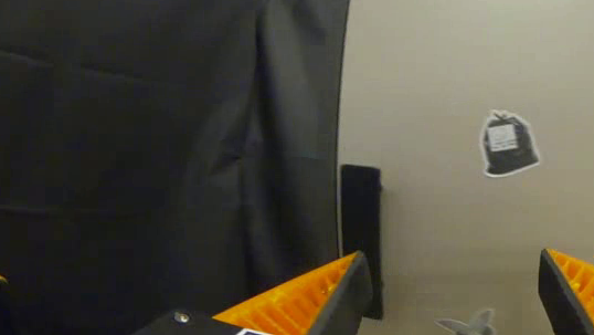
[INFO] Euclidean the spot at (534, 234)–the shut cabinet door @ (551, 56): 14.3 cm.
[INFO] depth of the shut cabinet door @ (551, 56): 17.7 cm.
[INFO] which farther the spot at (293, 289) or the spot at (511, 23): The spot at (511, 23).
[INFO] the spot at (277, 220) depth (from camera): 94.9 cm.
[INFO] the spot at (248, 248) camera distance: 95.9 cm.
